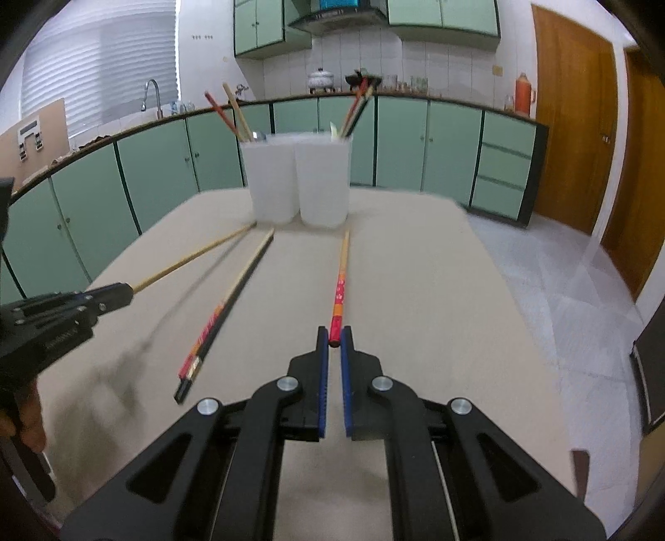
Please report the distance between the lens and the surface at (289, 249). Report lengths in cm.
30.9 centimeters
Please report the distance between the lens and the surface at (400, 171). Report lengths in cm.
168.3 centimeters
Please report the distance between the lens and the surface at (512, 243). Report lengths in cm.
129.6 centimeters
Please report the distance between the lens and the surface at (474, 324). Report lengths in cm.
20.4 centimeters
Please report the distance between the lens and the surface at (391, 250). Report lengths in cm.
30.2 centimeters
